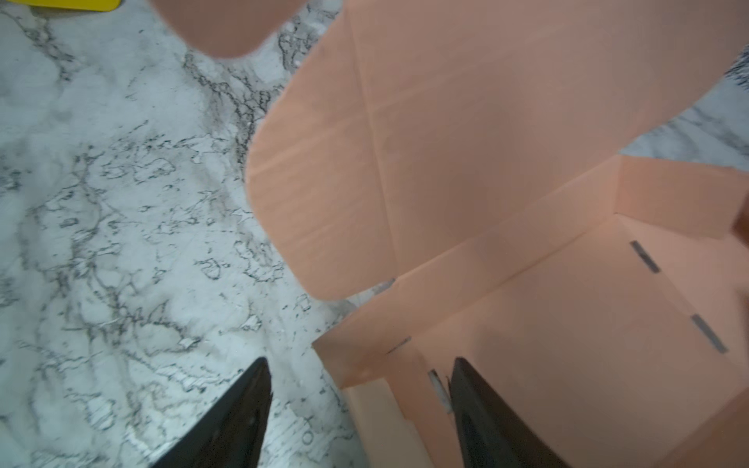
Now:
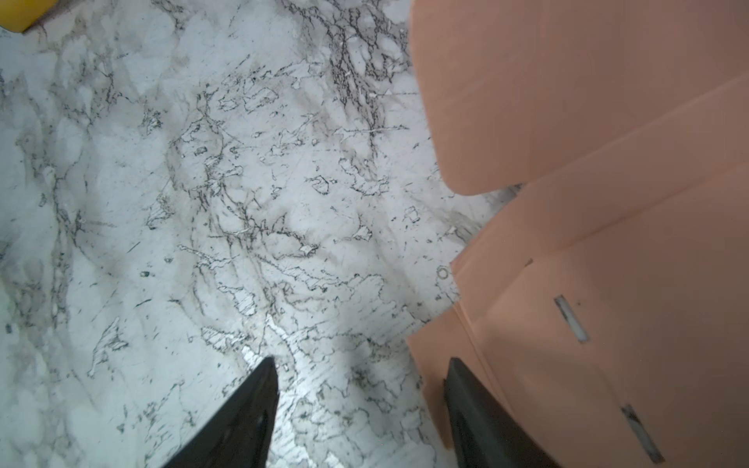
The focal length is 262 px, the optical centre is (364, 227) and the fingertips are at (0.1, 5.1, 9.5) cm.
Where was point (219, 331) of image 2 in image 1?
[58, 454]
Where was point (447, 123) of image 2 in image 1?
[303, 256]
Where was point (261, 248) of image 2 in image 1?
[131, 343]
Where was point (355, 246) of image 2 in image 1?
[242, 338]
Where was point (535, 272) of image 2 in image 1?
[410, 349]
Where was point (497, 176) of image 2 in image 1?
[362, 281]
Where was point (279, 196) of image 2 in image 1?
[162, 280]
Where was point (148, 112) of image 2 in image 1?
[3, 170]
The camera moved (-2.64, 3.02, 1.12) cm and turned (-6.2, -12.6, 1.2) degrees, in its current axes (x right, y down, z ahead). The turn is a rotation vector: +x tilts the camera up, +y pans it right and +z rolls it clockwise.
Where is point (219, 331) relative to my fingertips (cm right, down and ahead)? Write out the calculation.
Same point in image 1: (58, 454)
Lens distortion: small, but non-square pixels can throw off triangulation
Estimated depth ≈ 14.2 cm
Right of the camera ≈ -7.9 cm
Down from the camera ≈ 5.3 cm
From the fingertips = (right, down, depth) - fingertips = (-7.9, 5.3, 14.2) - (0.1, 5.1, 9.5) = (-8.0, 0.2, 4.7) cm
Between the fingers? no
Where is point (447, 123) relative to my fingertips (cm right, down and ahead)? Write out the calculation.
Same point in image 1: (303, 256)
Lens distortion: small, but non-square pixels can throw off triangulation
Estimated depth ≈ 8.0 cm
Right of the camera ≈ 2.5 cm
Down from the camera ≈ -2.9 cm
From the fingertips = (right, down, depth) - fingertips = (2.5, -2.9, 8.0) - (0.1, 5.1, 9.5) = (2.4, -8.0, -1.5) cm
Between the fingers? no
